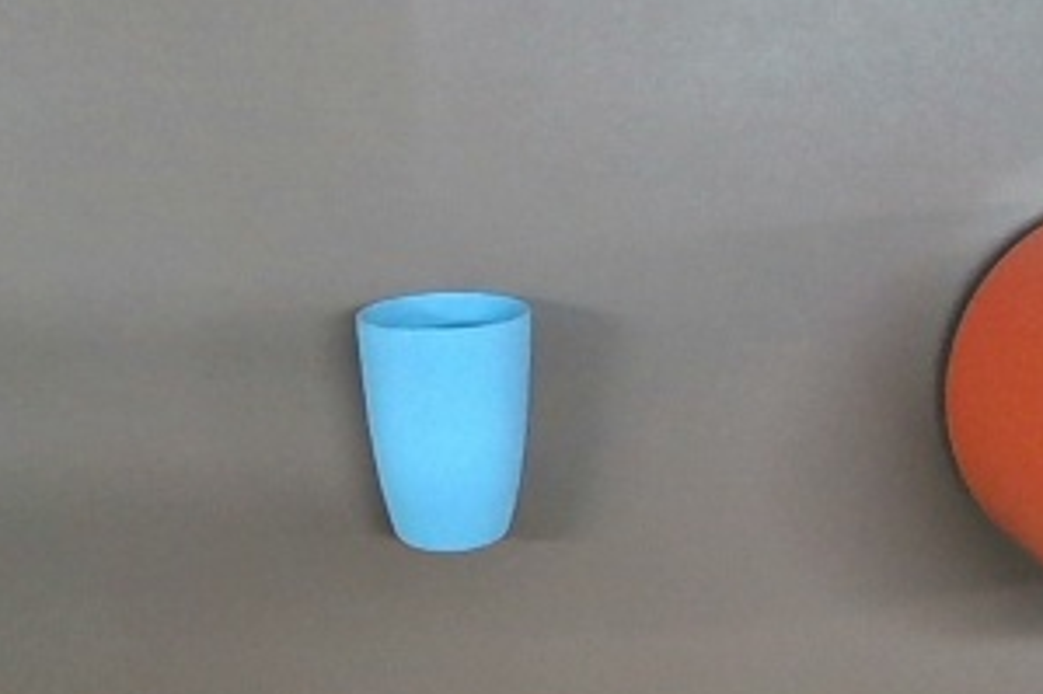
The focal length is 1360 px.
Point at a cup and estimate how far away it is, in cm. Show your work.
Position in the image: (441, 353)
Opposite edges: (443, 294), (443, 552)
Size in the image = 552 - 294 = 258 px
Physical size ≈ 12.0 cm
Depth = focal length × physical size / size in the image = 1360 × 12.0 / 258 = 63.3 cm
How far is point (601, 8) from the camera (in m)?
0.622
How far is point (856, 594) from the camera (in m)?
0.661
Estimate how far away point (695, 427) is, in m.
0.650
